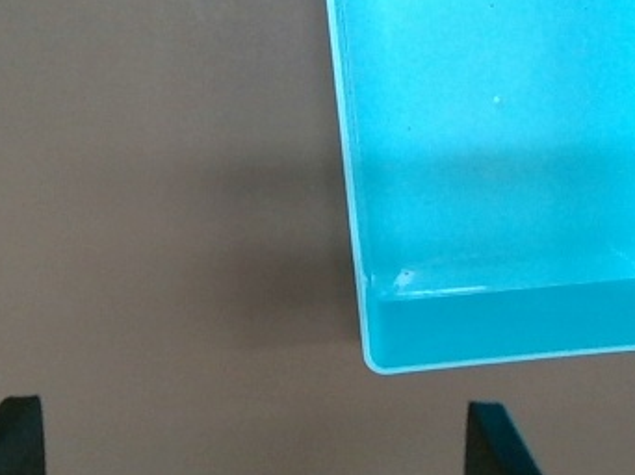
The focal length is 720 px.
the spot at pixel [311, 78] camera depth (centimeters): 52.9
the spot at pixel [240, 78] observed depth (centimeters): 53.0
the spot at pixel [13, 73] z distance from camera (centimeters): 53.2
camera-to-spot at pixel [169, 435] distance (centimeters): 61.2
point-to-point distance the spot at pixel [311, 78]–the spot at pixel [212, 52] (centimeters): 7.6
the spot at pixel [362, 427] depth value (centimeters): 60.6
